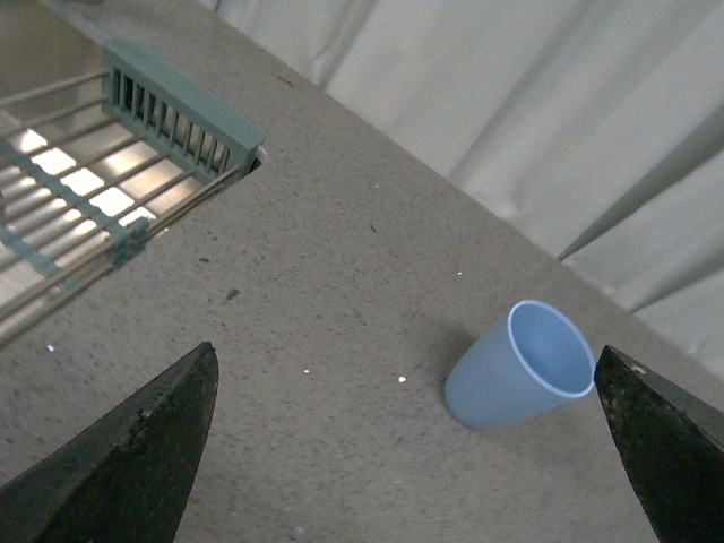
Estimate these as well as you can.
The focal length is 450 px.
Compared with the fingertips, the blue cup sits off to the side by 95 mm right.
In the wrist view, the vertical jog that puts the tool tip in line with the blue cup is 158 mm down.
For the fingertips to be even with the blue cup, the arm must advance 159 mm.
